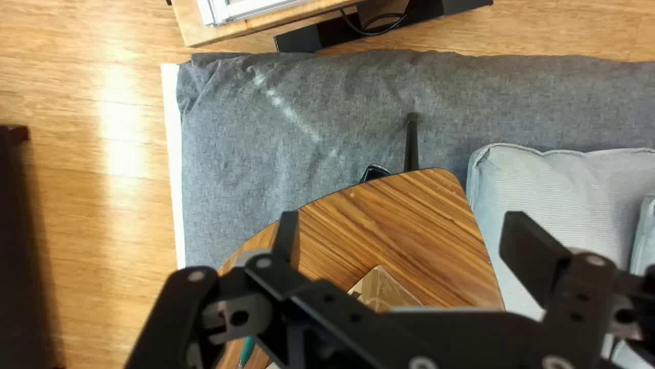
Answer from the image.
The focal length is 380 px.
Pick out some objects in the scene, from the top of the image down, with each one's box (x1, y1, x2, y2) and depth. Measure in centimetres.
1. black metal stand: [274, 0, 493, 52]; 101.3 cm
2. gray mattress: [177, 50, 655, 267]; 82.9 cm
3. black metal stand: [404, 113, 419, 172]; 61.9 cm
4. dark wooden furniture: [0, 126, 57, 368]; 152.4 cm
5. light gray cushion: [467, 144, 655, 319]; 62.6 cm
6. brown cardboard box: [348, 265, 423, 312]; 33.8 cm

